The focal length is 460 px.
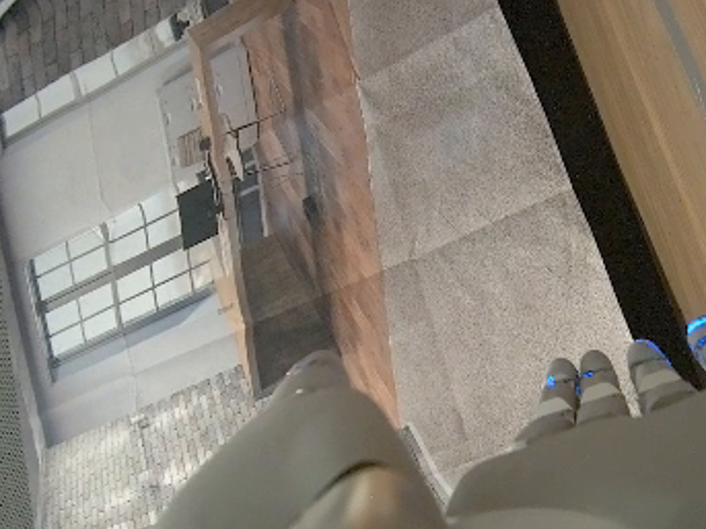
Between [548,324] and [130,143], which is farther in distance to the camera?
[130,143]

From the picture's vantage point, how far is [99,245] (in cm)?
75.7

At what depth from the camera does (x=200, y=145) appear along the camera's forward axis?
711 millimetres

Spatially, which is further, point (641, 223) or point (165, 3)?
point (165, 3)

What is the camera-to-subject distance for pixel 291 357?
0.58 m

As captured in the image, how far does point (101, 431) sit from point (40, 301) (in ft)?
0.69

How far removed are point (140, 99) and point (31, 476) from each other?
19.60 inches

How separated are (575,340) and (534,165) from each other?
0.606 ft

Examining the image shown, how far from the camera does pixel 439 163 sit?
537 mm

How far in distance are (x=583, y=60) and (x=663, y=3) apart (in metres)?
0.26

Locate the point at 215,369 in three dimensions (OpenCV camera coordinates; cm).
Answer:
(-16.1, 12.3, 62.5)

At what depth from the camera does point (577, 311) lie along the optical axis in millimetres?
429

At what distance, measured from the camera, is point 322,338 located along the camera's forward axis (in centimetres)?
56.4

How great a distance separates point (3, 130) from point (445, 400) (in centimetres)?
81.7

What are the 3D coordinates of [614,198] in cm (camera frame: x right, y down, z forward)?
(29.4, -7.1, 46.6)

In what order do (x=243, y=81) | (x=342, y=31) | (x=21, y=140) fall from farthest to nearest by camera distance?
(x=21, y=140), (x=243, y=81), (x=342, y=31)

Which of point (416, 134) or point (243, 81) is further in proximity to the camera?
point (243, 81)

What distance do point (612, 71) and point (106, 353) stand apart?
2.298 ft

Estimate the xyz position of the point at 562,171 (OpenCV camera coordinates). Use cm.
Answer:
(22.9, -9.5, 46.8)

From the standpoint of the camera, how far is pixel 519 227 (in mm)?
477

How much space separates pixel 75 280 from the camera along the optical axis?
0.77m

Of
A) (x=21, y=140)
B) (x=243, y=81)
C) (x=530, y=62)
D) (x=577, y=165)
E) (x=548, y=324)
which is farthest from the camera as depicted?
(x=21, y=140)

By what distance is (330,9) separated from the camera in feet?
2.17
